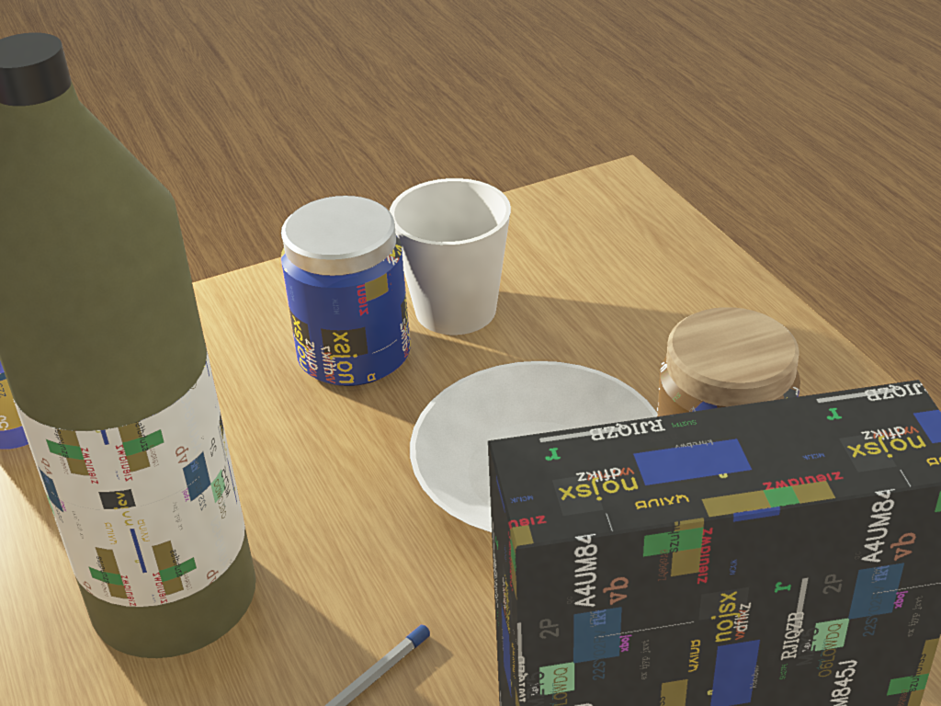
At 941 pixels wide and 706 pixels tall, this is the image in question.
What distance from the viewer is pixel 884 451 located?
456mm

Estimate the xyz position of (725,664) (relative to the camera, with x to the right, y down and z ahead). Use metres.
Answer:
(0.095, 0.116, 0.486)

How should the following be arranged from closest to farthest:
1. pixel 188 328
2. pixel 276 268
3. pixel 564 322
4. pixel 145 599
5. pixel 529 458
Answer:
pixel 529 458
pixel 188 328
pixel 145 599
pixel 564 322
pixel 276 268

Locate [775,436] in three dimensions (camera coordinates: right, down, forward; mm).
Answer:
(109, 30, 464)

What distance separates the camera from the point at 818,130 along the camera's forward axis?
8.839ft

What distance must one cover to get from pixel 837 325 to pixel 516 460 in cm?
183.0

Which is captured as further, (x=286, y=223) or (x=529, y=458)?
(x=286, y=223)

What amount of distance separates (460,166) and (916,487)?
2.24 m

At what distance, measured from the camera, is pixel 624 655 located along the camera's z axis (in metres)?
0.47

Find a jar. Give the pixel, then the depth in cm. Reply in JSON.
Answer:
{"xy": [345, 290], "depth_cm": 76.1}

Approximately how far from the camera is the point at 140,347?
542 mm

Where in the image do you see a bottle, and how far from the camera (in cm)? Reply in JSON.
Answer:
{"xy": [113, 370], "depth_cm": 54.1}

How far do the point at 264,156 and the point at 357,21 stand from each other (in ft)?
2.15

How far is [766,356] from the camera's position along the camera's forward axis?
0.60 meters

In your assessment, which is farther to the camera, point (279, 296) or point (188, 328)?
point (279, 296)

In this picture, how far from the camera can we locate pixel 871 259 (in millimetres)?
2330

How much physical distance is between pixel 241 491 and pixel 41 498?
11.5 centimetres

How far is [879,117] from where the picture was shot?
107.29 inches

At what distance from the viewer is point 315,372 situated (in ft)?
2.65
